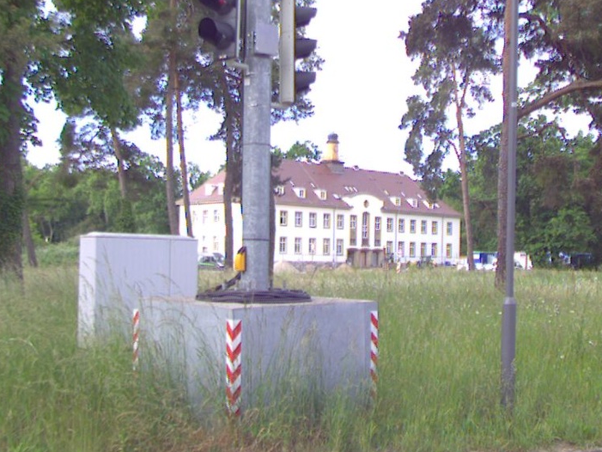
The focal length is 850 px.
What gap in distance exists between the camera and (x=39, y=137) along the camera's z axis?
1972 cm

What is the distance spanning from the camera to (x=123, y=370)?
19.3 feet

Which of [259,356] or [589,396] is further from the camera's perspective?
[589,396]

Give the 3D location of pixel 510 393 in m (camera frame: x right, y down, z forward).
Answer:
(1.64, 1.26, 6.58)

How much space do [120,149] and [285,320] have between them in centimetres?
5456

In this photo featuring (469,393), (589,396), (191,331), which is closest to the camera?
(191,331)

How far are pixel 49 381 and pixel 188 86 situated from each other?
1848 inches

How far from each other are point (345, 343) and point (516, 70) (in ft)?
8.19

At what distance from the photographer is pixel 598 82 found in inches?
767

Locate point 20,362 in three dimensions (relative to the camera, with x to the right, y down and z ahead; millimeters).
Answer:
(-1908, 895, 5802)

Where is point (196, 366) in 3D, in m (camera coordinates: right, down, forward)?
(-0.71, 0.92, 5.78)

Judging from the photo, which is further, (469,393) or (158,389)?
(469,393)

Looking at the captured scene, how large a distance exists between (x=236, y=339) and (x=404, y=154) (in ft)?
218

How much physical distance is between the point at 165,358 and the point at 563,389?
341cm

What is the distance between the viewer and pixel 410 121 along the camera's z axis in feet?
233

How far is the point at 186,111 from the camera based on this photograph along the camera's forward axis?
58845 millimetres

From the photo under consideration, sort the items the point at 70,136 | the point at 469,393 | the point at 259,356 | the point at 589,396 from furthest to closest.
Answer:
the point at 70,136, the point at 589,396, the point at 469,393, the point at 259,356

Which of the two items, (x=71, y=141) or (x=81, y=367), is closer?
(x=81, y=367)

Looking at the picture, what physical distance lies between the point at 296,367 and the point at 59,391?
5.44ft

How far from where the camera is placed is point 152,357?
6.04m

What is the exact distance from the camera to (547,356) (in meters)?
8.33

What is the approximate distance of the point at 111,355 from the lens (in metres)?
5.92

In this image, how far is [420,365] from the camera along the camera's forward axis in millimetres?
7867
